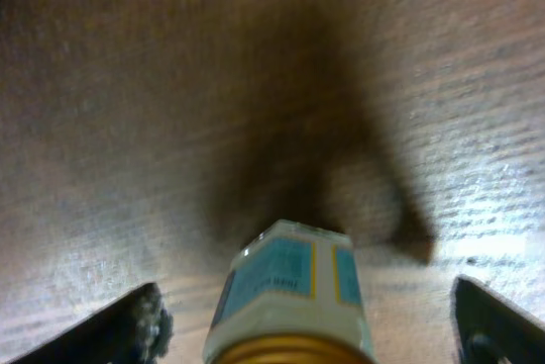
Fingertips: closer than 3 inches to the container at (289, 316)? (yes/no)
yes
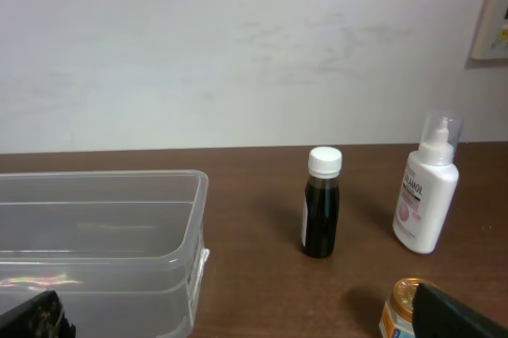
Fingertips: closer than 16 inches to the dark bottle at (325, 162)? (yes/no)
yes
